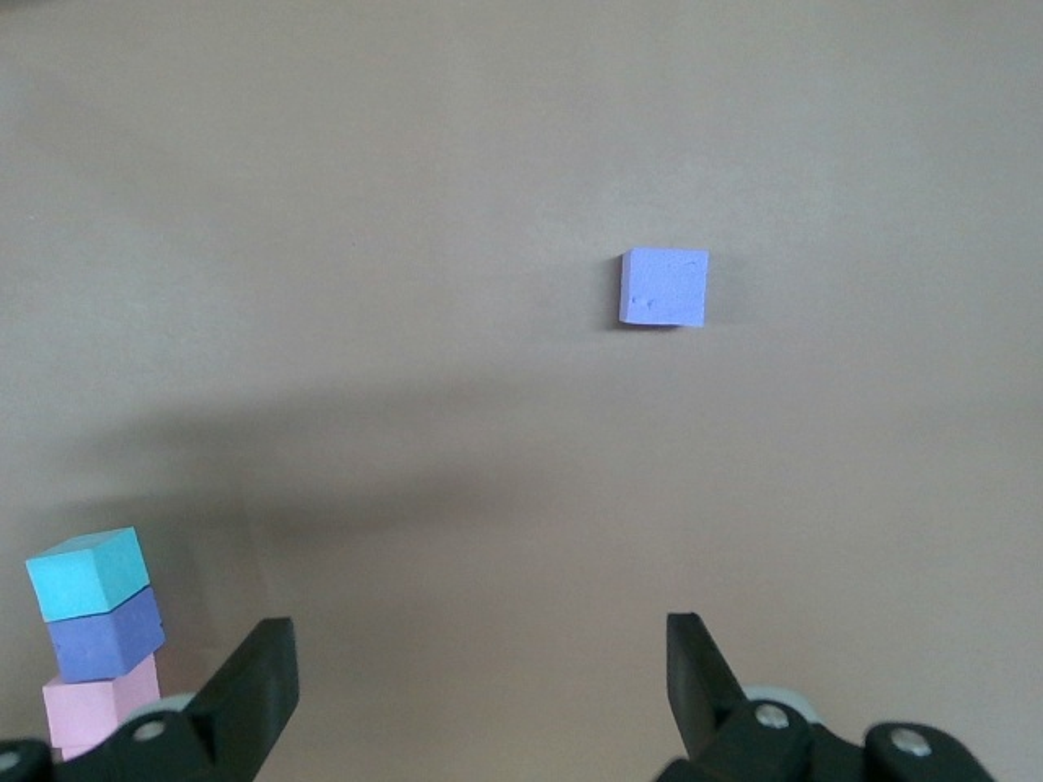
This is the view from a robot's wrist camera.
> Horizontally speaking, is the small matte light blue cube at (664, 277) between the pink block at (88, 709) and the left edge of the image?
Options: yes | no
no
> If the small matte light blue cube at (664, 277) and the pink block at (88, 709) swapped places, which one would move rightward in the picture, the pink block at (88, 709) or the small matte light blue cube at (664, 277)?
Options: the small matte light blue cube | the pink block
the pink block
